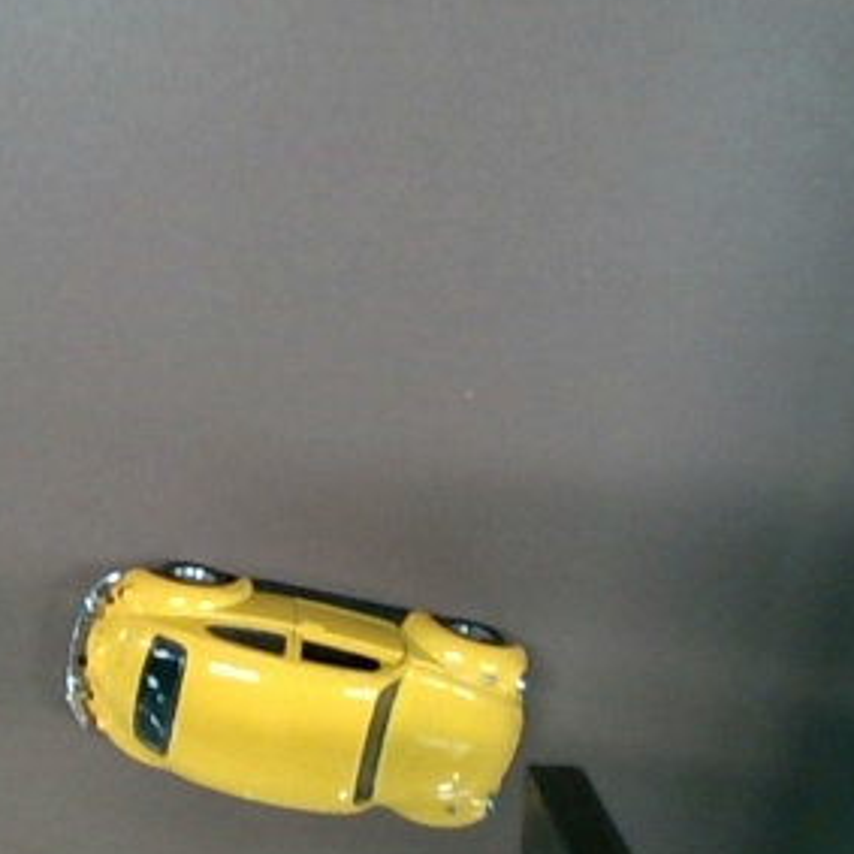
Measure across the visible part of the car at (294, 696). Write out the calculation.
Real size ≈ 4.9 cm
Edge pixels: (272, 807), (315, 597)
Size in pixels = √((315 - 272)² + (807 - 597)²) = 214 px
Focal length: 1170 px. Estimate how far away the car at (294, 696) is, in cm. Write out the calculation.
Distance from the camera = focal length × real size / size in pixels = 1170 × 4.9 / 214 = 26.8 cm
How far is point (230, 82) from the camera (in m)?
0.275
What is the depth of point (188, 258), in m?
0.281
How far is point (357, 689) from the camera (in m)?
0.259
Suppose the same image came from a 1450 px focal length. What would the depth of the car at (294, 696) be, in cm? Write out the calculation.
Distance from the camera = focal length × real size / size in pixels = 1450 × 4.9 / 214 = 33.2 cm
